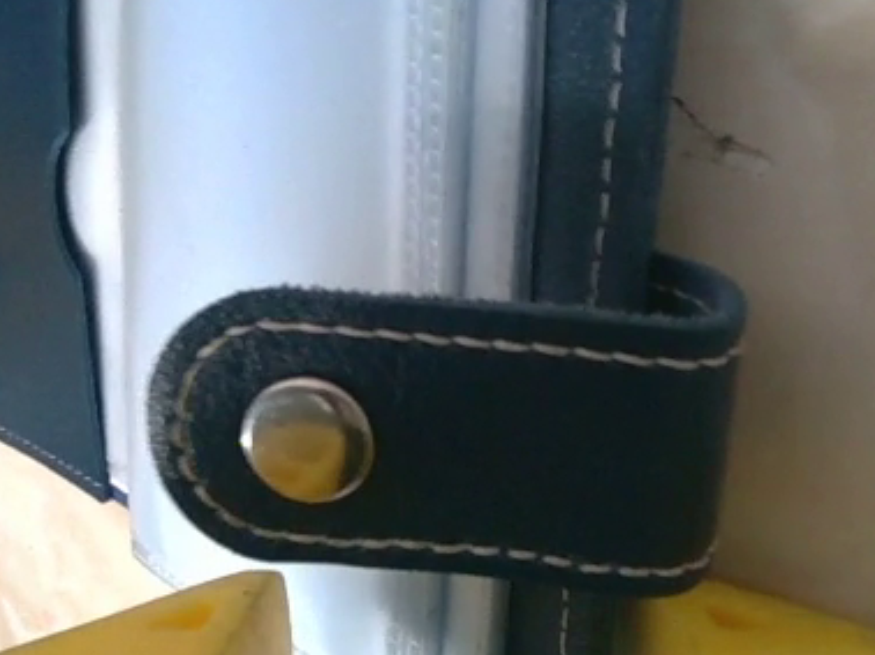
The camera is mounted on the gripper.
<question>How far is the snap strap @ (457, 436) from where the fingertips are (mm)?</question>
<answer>Approx. 37 millimeters.</answer>
